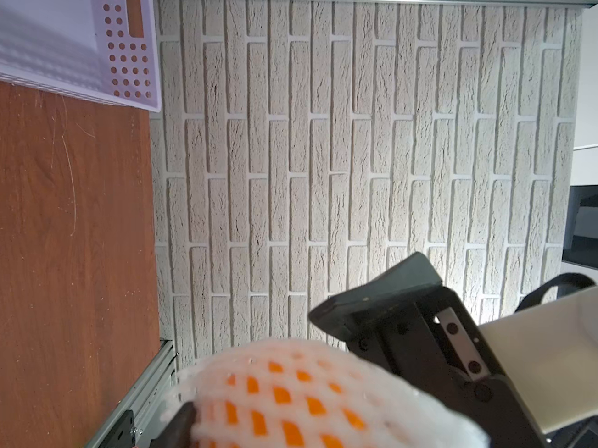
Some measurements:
<question>Depth ordering question: pixel (497, 156) in front of pixel (140, 55) relative to the camera?
[A] Yes
[B] No</question>
<answer>[B]</answer>
<question>Camera-to-pixel (536, 159) range?
[A] 492 mm
[B] 1401 mm
[C] 698 mm
[D] 989 mm</question>
<answer>[C]</answer>
<question>Which object has the greater depth, pixel (329, 208) or pixel (40, 132)?
[A] pixel (329, 208)
[B] pixel (40, 132)</question>
<answer>[A]</answer>
<question>From where this photo was taken, how far away is pixel (388, 264)?
[A] 711 mm
[B] 429 mm</question>
<answer>[A]</answer>
<question>Tell me the distance between pixel (140, 55) and pixel (254, 26).
[A] 296 mm
[B] 484 mm</question>
<answer>[A]</answer>
<question>Checking: how far is pixel (254, 26) from my camera right now?
[A] 415 mm
[B] 1021 mm
[C] 264 mm
[D] 651 mm</question>
<answer>[D]</answer>
<question>Pixel (388, 264) from pixel (329, 208), distance?
[A] 492 mm
[B] 300 mm
[C] 183 mm</question>
<answer>[C]</answer>
